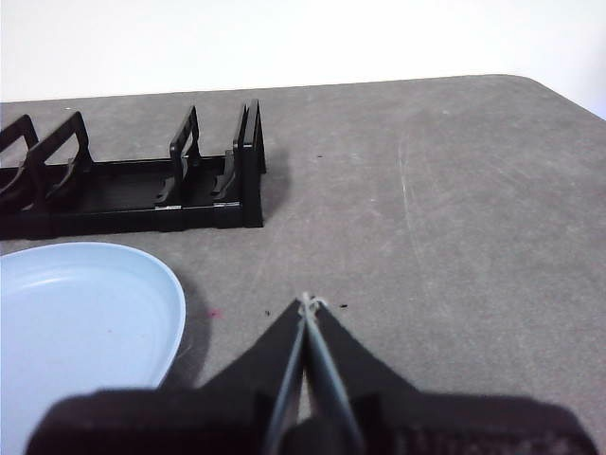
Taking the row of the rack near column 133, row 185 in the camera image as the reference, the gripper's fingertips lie below it.
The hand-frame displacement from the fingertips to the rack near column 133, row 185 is 17.7 centimeters left, 4.5 centimeters down and 30.2 centimeters forward.
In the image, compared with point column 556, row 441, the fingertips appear higher.
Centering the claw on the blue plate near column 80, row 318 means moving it 15.5 centimeters left and 9.1 centimeters down.
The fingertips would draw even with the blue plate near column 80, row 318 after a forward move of 13.4 centimeters.
